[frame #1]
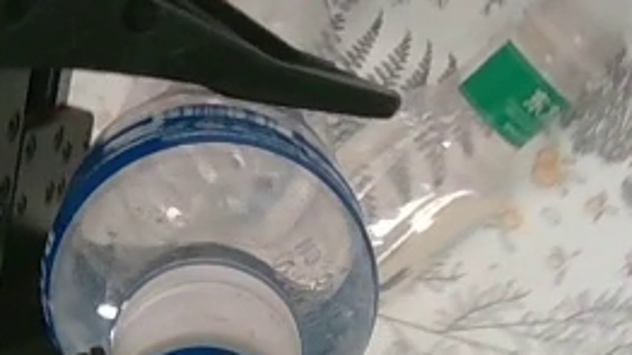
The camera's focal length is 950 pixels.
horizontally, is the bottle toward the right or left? right
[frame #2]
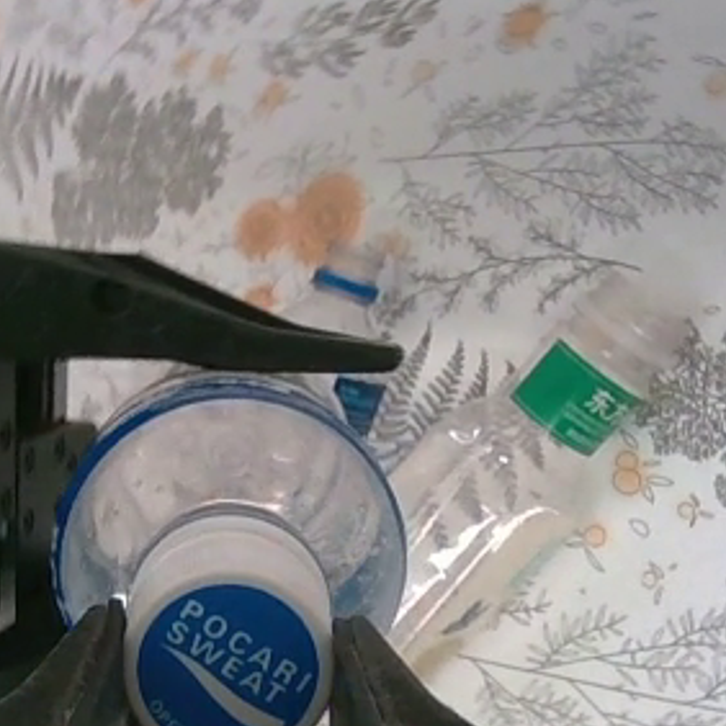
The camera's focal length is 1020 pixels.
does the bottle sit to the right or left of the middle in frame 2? right
